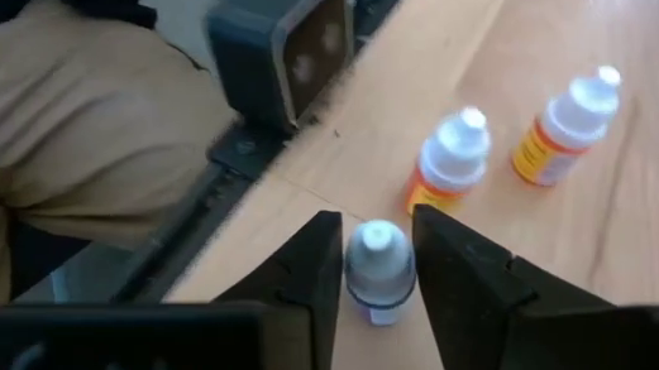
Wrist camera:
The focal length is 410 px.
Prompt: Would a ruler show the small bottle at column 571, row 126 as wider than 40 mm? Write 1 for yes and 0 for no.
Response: 0

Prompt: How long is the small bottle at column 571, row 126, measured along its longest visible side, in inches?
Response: 2 in

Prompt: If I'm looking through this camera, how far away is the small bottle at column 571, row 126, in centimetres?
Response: 12 cm

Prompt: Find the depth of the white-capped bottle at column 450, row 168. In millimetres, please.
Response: 113 mm

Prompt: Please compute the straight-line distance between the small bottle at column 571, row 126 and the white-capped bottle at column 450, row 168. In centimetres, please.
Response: 4 cm

